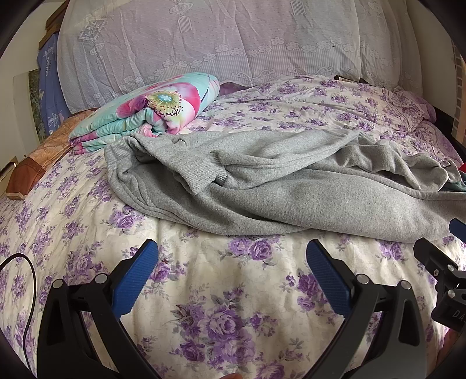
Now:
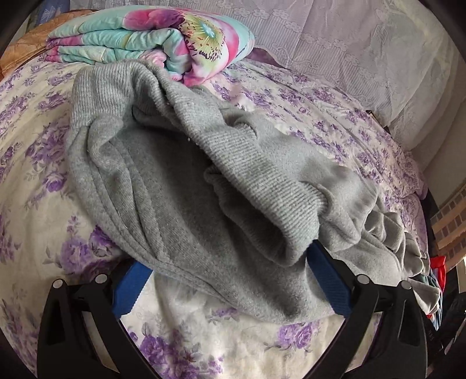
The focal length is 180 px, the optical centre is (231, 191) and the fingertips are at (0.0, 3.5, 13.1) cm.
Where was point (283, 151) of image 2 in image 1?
[220, 141]
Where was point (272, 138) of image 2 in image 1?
[213, 139]
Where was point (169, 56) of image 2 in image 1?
[152, 124]
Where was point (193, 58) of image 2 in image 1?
[165, 119]
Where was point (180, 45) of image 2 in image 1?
[154, 115]
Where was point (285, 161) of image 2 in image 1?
[223, 146]
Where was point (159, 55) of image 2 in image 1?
[146, 126]
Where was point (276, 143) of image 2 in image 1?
[216, 140]
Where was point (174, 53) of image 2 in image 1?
[153, 121]
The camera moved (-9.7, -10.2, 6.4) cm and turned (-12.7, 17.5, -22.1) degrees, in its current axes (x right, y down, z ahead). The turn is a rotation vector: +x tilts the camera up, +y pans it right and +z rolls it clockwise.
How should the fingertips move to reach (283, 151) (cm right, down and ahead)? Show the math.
Same point in image 1: (220, 141)
Lens distortion: small
Corrected for the turn = (220, 141) rotated by (12.7, -17.5, 22.1) degrees = (191, 79)
Parallax in x = 191 − 283 = -92 px
Pixels from centre = 191 − 231 = -40 px
Depth = (focal length × move right − pixels from centre × move ahead) / parallax = (180 × (-9.7) − (-40) × 6.4) / (-92) = (-1746 − (-256)) / (-92) = -1490 / (-92) = 16.2 cm
Right of the camera ≈ 4.9 cm
Down from the camera ≈ -3.8 cm
From the fingertips = (right, down, depth) − fingertips = (4.9, -3.8, 16.2) − (0.0, 3.5, 13.1) = (4.9, -7.3, 3.1) cm
Between the fingers? no
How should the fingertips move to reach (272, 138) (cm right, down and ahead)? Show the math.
Same point in image 1: (213, 139)
Lens distortion: small
Corrected for the turn = (213, 139) rotated by (12.7, -17.5, 22.1) degrees = (184, 72)
Parallax in x = 184 − 272 = -88 px
Pixels from centre = 184 − 231 = -47 px
Depth = (focal length × move right − pixels from centre × move ahead) / parallax = (180 × (-9.7) − (-47) × 6.4) / (-88) = (-1746 − (-300.8)) / (-88) = -1445.2 / (-88) = 16.4 cm
Right of the camera ≈ 4.0 cm
Down from the camera ≈ -5.1 cm
From the fingertips = (right, down, depth) − fingertips = (4.0, -5.1, 16.4) − (0.0, 3.5, 13.1) = (4.0, -8.6, 3.3) cm
Between the fingers? no
